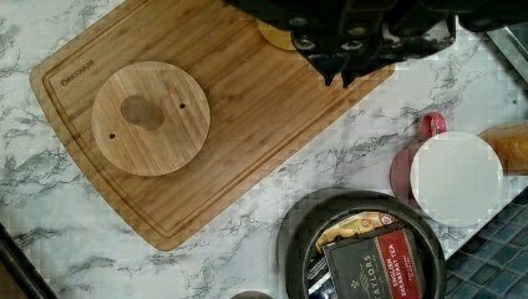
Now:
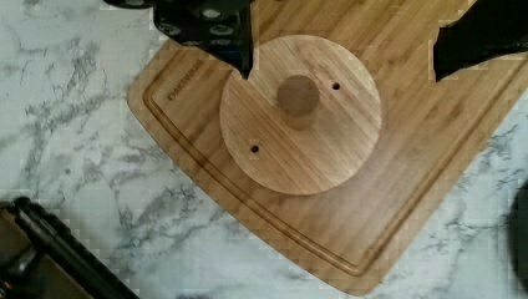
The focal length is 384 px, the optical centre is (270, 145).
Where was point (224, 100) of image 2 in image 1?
[99, 95]
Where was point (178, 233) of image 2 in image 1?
[47, 183]
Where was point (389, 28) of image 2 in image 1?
[234, 73]
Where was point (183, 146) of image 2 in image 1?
[64, 121]
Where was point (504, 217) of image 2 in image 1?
[281, 219]
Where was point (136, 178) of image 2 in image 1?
[25, 136]
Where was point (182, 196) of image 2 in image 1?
[56, 157]
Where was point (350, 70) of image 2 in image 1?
[195, 97]
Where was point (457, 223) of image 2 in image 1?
[248, 217]
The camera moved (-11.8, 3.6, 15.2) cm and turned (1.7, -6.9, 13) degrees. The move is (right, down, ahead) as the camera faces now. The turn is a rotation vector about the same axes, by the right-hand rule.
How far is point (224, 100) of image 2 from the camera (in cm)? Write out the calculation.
Match in image 1: (99, 95)
Lens distortion: small
Without the rotation = (99, 95) rotated by (-1.7, 6.9, -13) degrees = (147, 141)
Parallax in x = 147 − 224 = -77 px
Pixels from centre = 147 − 270 = -123 px
Depth = (focal length × move right − pixels from centre × move ahead) / parallax = (384 × (-11.8) − (-123) × 15.2) / (-77) = (-4531.2 − (-1869.6)) / (-77) = -2661.6 / (-77) = 34.6 cm
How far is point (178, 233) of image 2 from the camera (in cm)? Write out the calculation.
Match in image 1: (47, 183)
Lens distortion: small
Without the rotation = (47, 183) rotated by (-1.7, 6.9, -13) degrees = (118, 234)
Parallax in x = 118 − 178 = -60 px
Pixels from centre = 118 − 270 = -152 px
Depth = (focal length × move right − pixels from centre × move ahead) / parallax = (384 × (-11.8) − (-152) × 15.2) / (-60) = (-4531.2 − (-2310.4)) / (-60) = -2220.8 / (-60) = 37.0 cm
